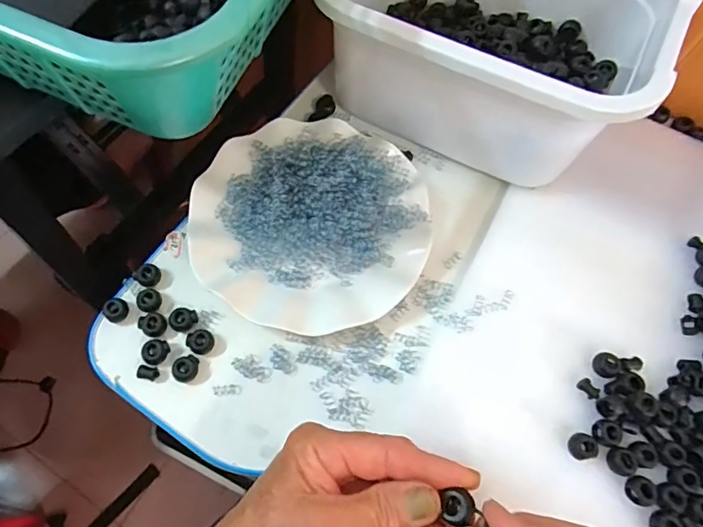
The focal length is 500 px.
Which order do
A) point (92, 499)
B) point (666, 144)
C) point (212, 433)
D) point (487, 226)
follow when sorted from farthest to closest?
1. point (92, 499)
2. point (666, 144)
3. point (487, 226)
4. point (212, 433)

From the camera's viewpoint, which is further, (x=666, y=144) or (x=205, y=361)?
(x=666, y=144)

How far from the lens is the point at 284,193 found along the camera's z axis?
1.256 ft

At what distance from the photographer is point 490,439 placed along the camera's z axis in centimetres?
34.3

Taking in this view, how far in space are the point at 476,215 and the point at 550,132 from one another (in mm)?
91

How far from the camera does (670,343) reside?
39.1cm

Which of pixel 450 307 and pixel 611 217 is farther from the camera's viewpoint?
pixel 611 217

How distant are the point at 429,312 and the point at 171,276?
0.661 feet

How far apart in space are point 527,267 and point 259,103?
0.391 metres

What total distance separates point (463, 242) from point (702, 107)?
0.877ft

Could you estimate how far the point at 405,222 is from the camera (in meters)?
0.397

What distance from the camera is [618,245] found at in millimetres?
417

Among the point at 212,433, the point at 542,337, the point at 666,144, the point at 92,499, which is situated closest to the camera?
the point at 212,433

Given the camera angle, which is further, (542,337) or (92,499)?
(92,499)

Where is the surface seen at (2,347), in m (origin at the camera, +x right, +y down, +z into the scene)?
(-0.706, 0.169, 0.949)

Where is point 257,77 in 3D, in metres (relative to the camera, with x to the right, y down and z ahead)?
(-0.116, -0.228, 0.602)

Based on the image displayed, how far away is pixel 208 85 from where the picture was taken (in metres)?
0.278

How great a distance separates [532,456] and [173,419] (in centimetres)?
24.3

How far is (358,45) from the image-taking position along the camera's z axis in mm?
376

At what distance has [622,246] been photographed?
1.370ft

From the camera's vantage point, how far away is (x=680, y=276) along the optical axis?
1.363 feet

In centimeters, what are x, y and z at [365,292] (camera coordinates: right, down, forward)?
(1.0, 2.2, 37.6)

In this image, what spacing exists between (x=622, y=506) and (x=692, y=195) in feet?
0.883
